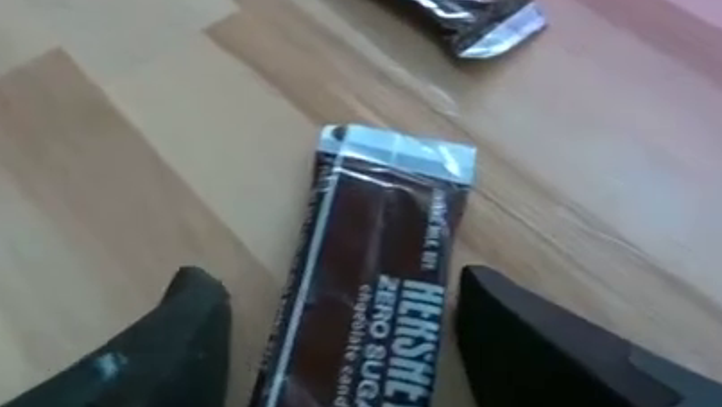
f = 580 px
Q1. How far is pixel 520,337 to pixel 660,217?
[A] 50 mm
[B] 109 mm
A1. [A] 50 mm

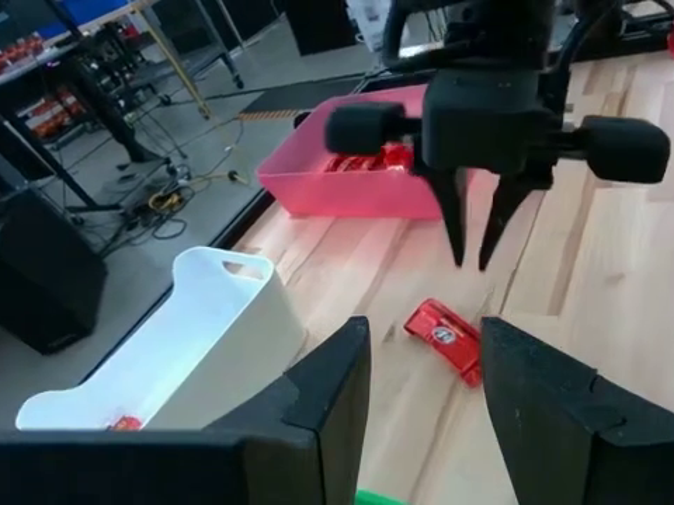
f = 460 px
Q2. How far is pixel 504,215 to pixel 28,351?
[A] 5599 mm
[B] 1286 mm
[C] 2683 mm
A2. [C] 2683 mm

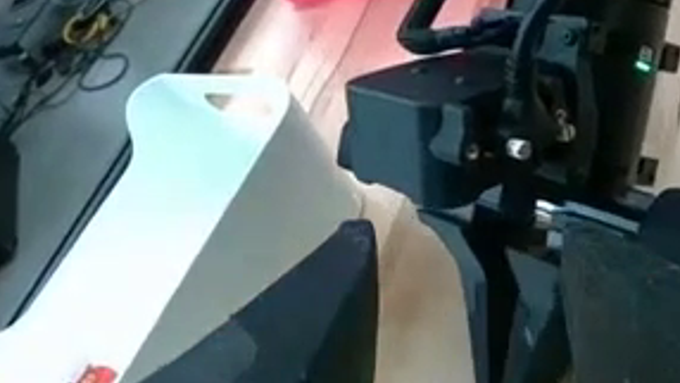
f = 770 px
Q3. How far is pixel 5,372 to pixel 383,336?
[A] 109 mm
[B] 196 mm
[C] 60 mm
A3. [B] 196 mm

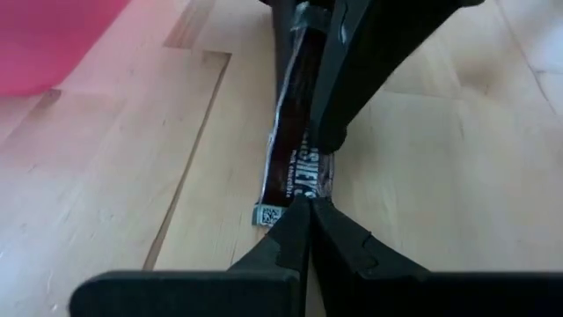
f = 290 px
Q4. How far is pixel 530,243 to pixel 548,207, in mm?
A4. 20 mm

